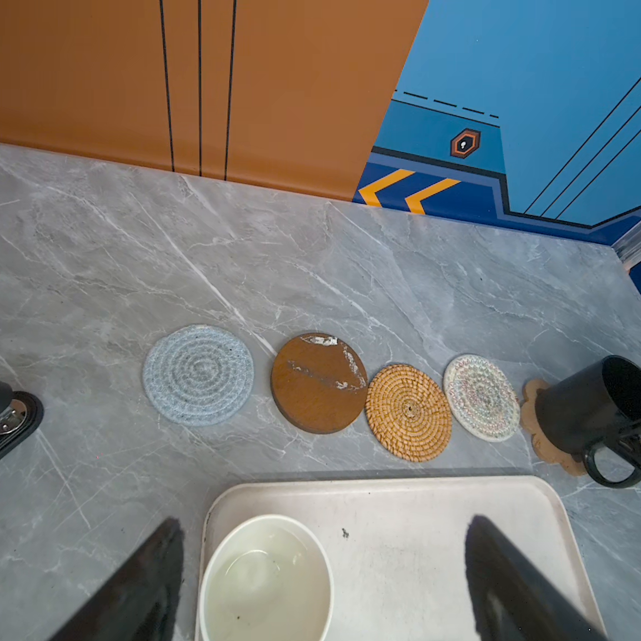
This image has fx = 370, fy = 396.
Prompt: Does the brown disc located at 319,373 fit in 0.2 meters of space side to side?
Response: Yep.

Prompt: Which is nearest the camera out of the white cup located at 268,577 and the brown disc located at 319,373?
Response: The white cup.

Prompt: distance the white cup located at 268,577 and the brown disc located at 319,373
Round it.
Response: 18 centimeters.

